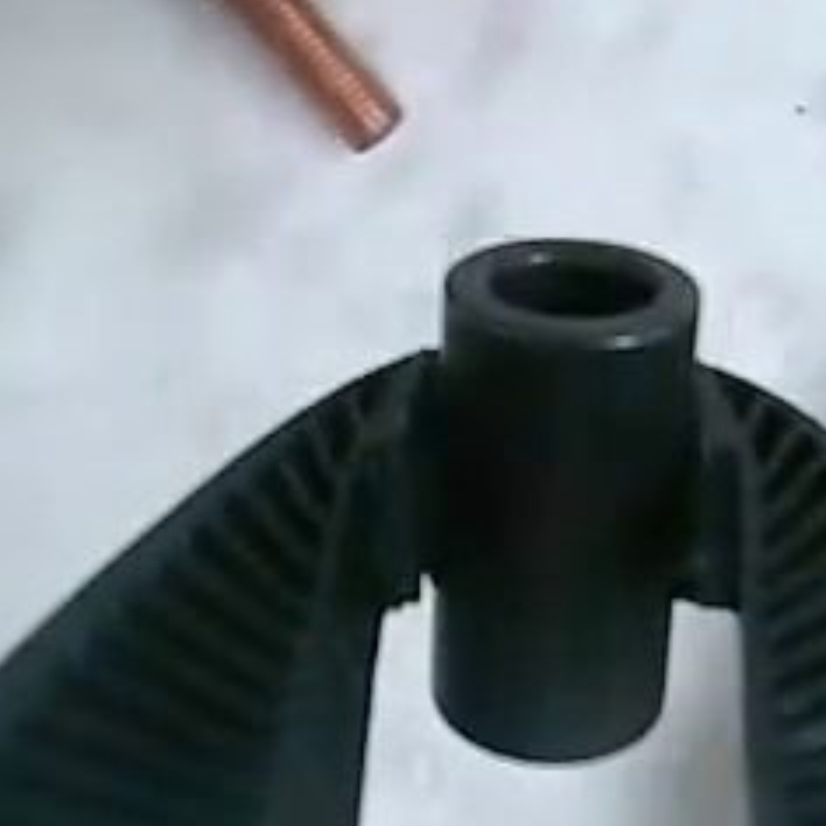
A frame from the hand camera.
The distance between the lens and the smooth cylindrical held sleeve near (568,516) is 5in.
